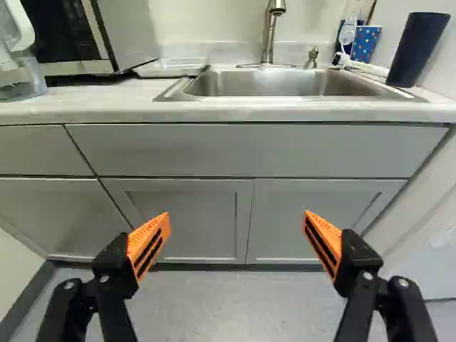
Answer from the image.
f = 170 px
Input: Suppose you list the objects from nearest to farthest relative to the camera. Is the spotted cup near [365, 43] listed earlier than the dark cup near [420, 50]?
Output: No
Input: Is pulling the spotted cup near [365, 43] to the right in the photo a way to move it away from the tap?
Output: Yes
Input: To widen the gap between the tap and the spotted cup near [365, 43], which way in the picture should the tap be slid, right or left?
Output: Left
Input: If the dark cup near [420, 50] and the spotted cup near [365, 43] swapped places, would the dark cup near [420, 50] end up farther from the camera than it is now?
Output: Yes
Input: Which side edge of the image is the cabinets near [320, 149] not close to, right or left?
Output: Left
